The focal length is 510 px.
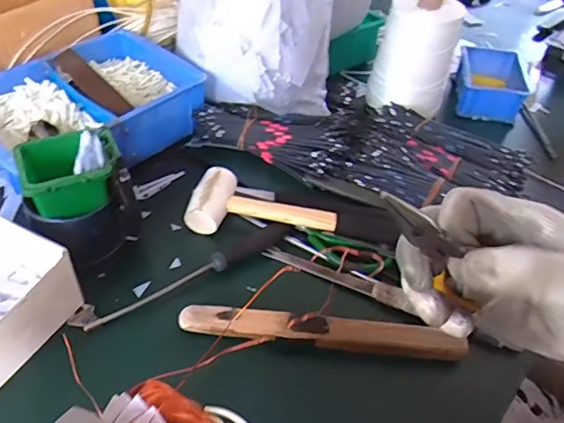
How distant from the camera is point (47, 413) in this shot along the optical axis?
426mm

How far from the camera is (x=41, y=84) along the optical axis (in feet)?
2.282

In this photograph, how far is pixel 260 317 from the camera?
50.1cm

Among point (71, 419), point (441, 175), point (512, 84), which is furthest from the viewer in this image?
point (512, 84)

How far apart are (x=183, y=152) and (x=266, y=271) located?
0.821ft

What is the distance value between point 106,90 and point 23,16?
0.658 ft

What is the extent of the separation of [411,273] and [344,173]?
1.336 feet

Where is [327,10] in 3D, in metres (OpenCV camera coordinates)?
(0.057, -0.261, 0.698)

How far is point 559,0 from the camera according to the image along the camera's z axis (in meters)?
1.268

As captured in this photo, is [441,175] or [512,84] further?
[512,84]

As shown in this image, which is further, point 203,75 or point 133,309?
point 203,75

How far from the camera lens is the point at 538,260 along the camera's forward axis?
0.259m

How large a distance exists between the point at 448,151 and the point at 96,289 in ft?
1.626

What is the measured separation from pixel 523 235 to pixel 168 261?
40.4 centimetres

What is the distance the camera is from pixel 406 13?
0.742 m

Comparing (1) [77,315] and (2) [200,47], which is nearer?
(1) [77,315]

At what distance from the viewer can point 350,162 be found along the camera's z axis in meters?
0.699

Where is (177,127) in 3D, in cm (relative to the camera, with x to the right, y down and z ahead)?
(-14.9, -11.8, 72.1)

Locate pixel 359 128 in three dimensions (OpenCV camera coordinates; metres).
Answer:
(0.110, -0.118, 0.757)

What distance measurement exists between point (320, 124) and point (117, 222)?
0.307m

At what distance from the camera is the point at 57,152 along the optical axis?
0.529 m

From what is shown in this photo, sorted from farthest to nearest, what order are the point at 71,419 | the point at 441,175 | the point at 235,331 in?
the point at 441,175 → the point at 235,331 → the point at 71,419

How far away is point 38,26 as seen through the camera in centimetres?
73.8
